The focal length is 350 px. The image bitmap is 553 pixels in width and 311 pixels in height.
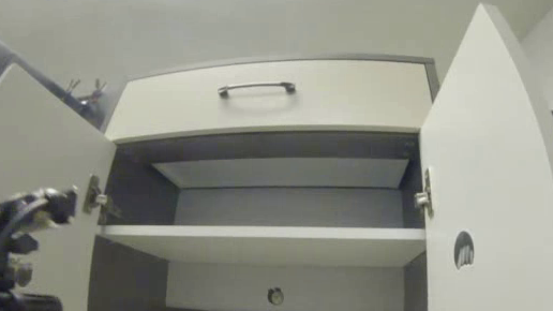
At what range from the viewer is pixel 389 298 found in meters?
0.570

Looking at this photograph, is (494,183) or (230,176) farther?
(230,176)

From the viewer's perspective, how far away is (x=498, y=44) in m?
0.203

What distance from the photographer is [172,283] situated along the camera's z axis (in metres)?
0.649

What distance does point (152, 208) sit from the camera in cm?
61.4

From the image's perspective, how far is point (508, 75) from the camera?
18.9 cm

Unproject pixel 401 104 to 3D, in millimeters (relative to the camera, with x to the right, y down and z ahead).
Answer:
(173, -90, 469)

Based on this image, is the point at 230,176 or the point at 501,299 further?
the point at 230,176

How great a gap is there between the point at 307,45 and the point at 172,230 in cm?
194.4

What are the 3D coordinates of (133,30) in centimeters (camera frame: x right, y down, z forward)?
(-93.2, -96.6, 196.2)

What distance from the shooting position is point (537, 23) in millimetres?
1553

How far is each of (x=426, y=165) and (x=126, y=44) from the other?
2237 mm

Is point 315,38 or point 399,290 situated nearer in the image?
point 399,290

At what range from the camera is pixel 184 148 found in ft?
1.735

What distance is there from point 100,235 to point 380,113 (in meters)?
0.444

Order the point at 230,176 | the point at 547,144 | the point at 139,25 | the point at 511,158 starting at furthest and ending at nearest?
the point at 139,25 → the point at 230,176 → the point at 511,158 → the point at 547,144

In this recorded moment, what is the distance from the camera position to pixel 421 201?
1.255 feet

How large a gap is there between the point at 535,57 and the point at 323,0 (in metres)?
1.268

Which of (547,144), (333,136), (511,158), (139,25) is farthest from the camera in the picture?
(139,25)

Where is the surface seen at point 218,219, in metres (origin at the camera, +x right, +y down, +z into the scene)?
(-0.122, 0.144, 0.692)

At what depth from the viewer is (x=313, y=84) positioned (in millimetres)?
509

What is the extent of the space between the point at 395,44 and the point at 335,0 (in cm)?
52.8

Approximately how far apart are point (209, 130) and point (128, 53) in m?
2.061
